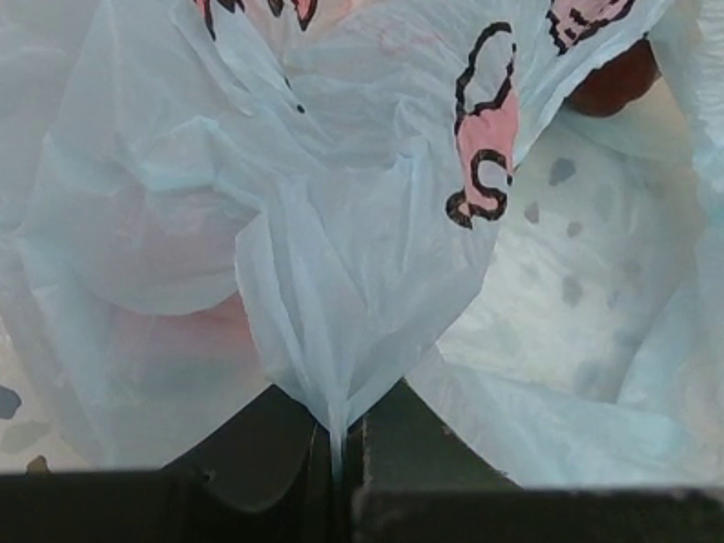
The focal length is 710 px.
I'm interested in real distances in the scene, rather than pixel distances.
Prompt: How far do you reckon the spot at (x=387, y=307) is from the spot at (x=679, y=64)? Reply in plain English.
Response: Roughly 22.4 centimetres.

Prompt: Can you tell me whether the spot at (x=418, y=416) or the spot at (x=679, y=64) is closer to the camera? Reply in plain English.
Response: That's the spot at (x=418, y=416).

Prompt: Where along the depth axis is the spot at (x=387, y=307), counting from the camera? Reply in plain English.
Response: Close to 11.0 centimetres.

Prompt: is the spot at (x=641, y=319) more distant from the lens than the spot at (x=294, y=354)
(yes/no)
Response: yes

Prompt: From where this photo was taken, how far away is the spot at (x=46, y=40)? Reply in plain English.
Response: Depth: 16.3 centimetres.

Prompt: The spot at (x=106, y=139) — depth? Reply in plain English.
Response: Approximately 15.1 centimetres.

